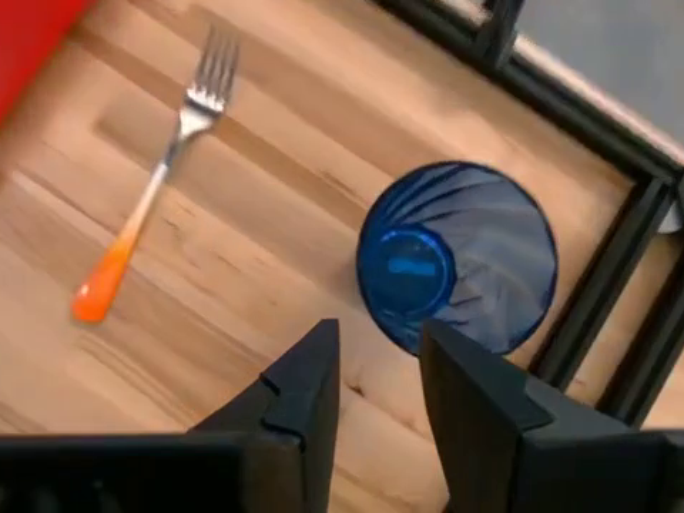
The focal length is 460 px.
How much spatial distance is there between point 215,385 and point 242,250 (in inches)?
3.52

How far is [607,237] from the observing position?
0.327m

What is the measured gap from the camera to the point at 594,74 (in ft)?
4.145

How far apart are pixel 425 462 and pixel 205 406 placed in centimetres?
14.9

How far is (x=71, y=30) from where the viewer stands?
0.307m

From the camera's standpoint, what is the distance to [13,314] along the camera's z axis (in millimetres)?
291

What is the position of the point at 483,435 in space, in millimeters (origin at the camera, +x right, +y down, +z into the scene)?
(22, 27, 70)

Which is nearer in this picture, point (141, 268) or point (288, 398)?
point (288, 398)

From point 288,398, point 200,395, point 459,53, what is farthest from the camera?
point 459,53

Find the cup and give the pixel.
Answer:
[459,275]

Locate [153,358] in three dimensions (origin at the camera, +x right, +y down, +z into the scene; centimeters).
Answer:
(-12.2, 6.6, 29.6)

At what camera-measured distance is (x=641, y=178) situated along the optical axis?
0.323 metres

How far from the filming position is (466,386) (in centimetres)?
7.6

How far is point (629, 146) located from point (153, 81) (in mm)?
329

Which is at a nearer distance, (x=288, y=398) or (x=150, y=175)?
(x=288, y=398)

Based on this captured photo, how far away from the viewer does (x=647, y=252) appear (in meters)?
0.321

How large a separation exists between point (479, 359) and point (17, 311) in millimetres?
312

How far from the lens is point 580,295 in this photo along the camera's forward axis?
0.313 metres
